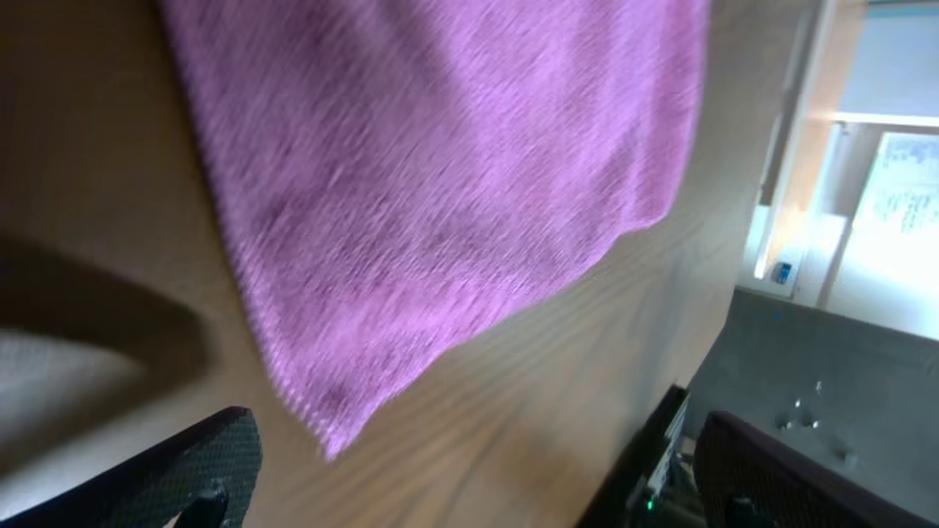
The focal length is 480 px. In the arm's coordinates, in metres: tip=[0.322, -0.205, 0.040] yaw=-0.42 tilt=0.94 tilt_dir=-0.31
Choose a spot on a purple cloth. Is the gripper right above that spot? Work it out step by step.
Purple cloth: pixel (445, 138)
Where the gripper would land: (309, 349)
Gap right in the picture ≈ 0.054 m
Gap up in the picture ≈ 0.048 m
Picture right, in the arm's axes = (cos(yaw), sin(yaw)) = (cos(-0.42), sin(-0.42)) = (0.913, -0.408)
Picture up, in the arm's axes = (-sin(yaw), cos(yaw)) = (0.408, 0.913)
Move = gap right × picture right + gap up × picture up = 0.054 × (0.913, -0.408) + 0.048 × (0.408, 0.913) = (0.069, 0.022) m
Target = tip + move = (0.322, -0.205) + (0.069, 0.022) = (0.391, -0.183) m
Length of the move = √(0.069² + 0.022²) = 0.072 m
Lined up (within 0.02 m)? 0.072 ≥ 0.02, so no
